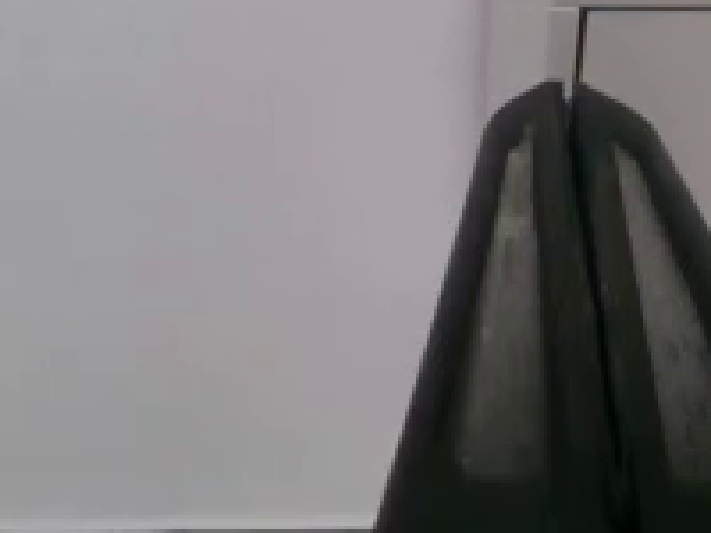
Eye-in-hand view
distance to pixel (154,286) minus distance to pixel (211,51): 12.5 centimeters.
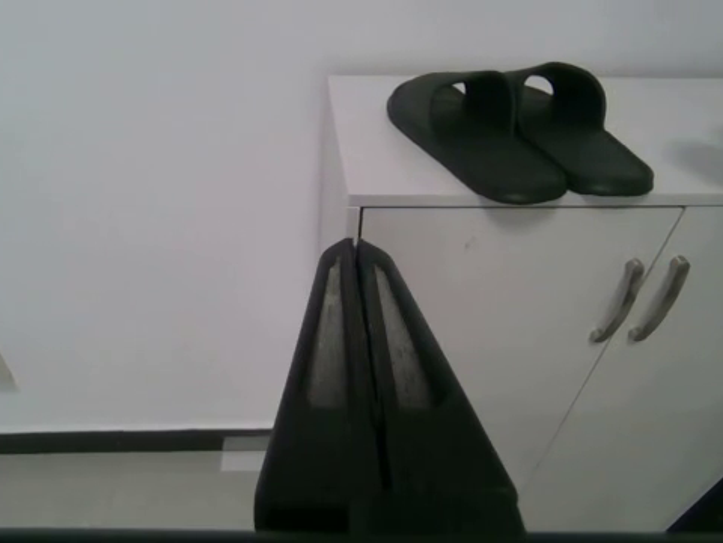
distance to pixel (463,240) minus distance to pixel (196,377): -46.3 centimeters.
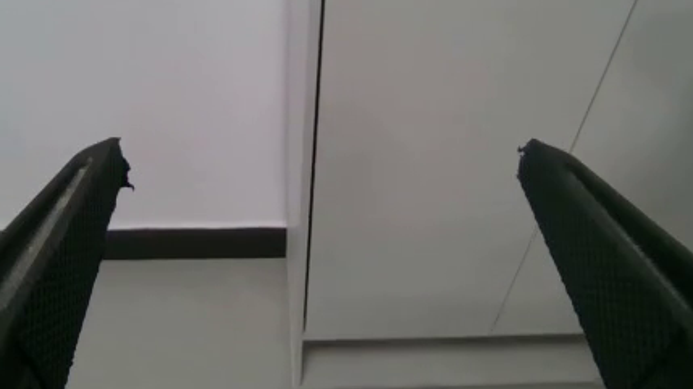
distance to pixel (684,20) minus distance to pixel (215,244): -42.9 centimeters.
